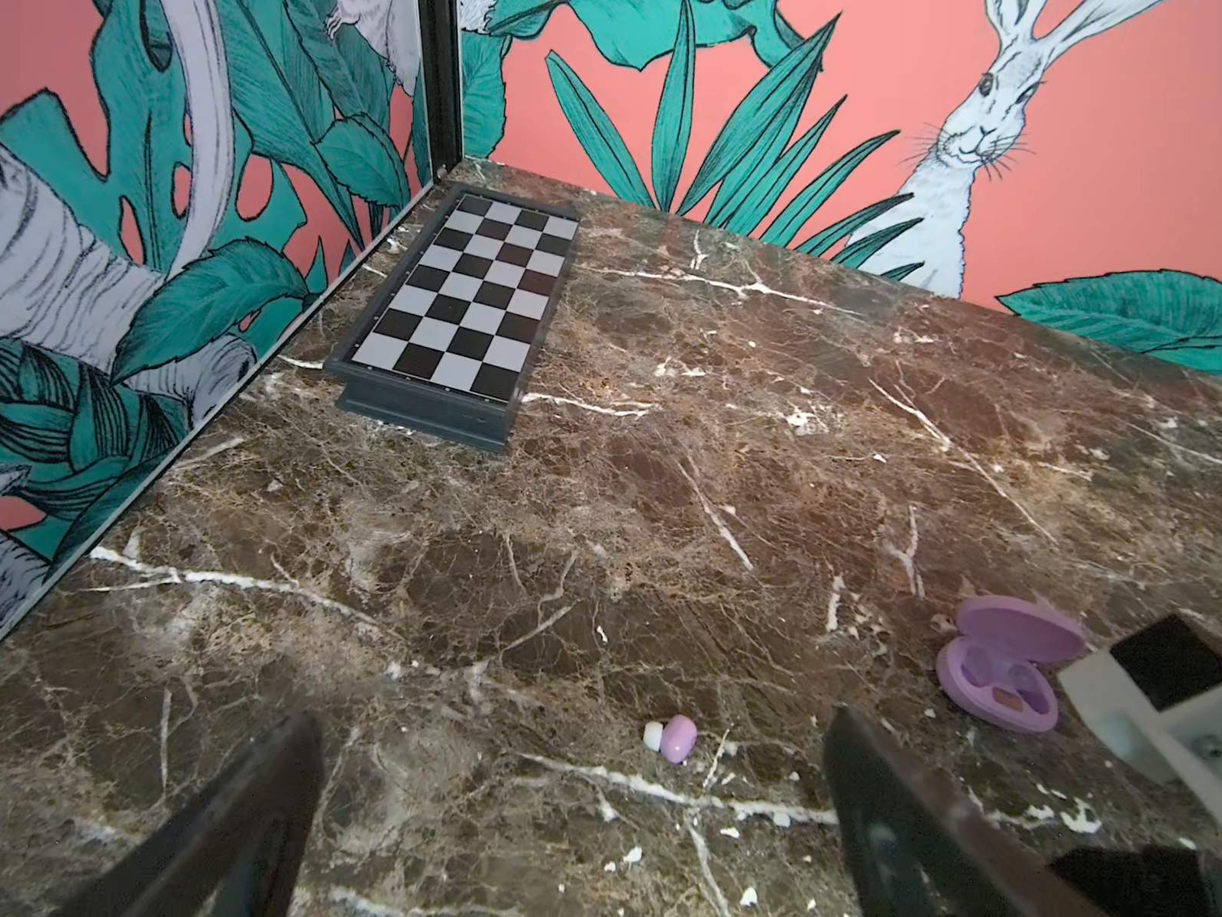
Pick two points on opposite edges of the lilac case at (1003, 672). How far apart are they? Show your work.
Real size ≈ 6.4 cm
Edge pixels: (985, 719), (1030, 604)
Size in pixels = √((1030 − 985)² + (719 − 604)²) = 123 px
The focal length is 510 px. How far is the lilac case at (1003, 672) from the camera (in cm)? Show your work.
Distance = focal length × real size ÷ size in pixels = 510 × 6.4 ÷ 123 = 26.5 cm
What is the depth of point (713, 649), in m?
0.301
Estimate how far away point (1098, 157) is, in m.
0.471
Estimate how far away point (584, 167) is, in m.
0.608
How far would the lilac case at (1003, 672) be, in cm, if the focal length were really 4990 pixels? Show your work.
Distance = focal length × real size ÷ size in pixels = 4990 × 6.4 ÷ 123 = 259.6 cm
